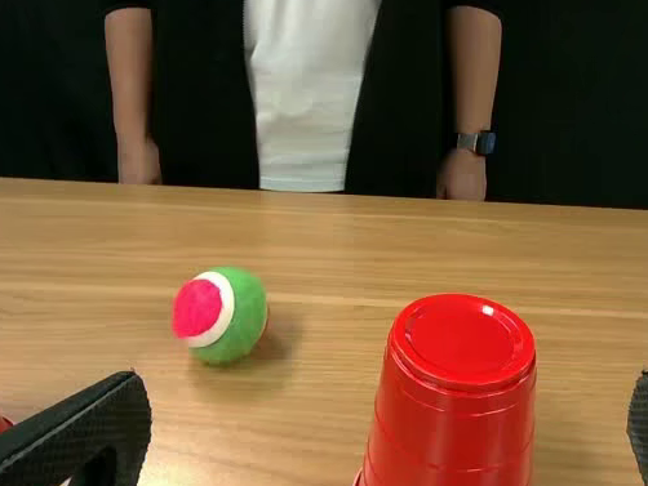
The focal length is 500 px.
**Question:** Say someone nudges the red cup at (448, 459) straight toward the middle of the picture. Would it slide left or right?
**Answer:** left

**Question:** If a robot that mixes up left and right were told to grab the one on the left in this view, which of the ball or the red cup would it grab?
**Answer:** the red cup

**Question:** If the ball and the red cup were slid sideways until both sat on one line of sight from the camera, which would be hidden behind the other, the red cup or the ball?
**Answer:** the ball

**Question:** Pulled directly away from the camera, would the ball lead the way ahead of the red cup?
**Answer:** yes

